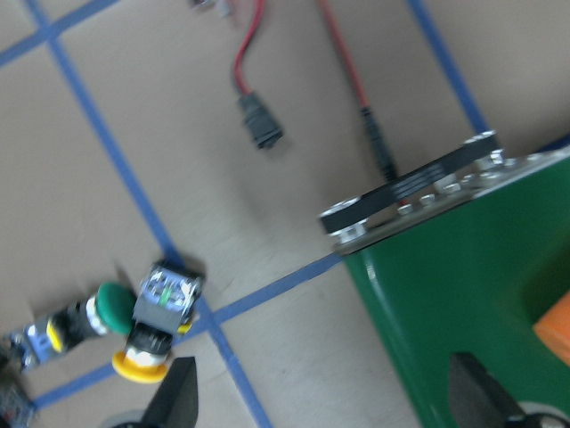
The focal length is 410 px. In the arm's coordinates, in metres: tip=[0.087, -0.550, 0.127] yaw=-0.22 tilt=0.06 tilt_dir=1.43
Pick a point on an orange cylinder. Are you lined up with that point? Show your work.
Orange cylinder: at (553, 327)
Where the gripper would land: (307, 286)
Error right in the image ~ 0.141 m
Error up in the image ~ -0.015 m
Image right, in the arm's axes = (cos(yaw), sin(yaw)) = (cos(-0.22), sin(-0.22)) = (0.976, -0.218)
Image up, in the arm's axes = (-sin(yaw), cos(yaw)) = (0.218, 0.976)
Move = error right * image right + error up * image up = 0.141 * (0.976, -0.218) + (-0.015) * (0.218, 0.976) = (0.134, -0.045) m
Goal = tip + move = (0.087, -0.550) + (0.134, -0.045) = (0.221, -0.595) m
Length of the move = sqrt(0.134**2 + (-0.045)**2) = 0.141 m
Lined up (within 0.02 m)? 0.141 >= 0.02, so no
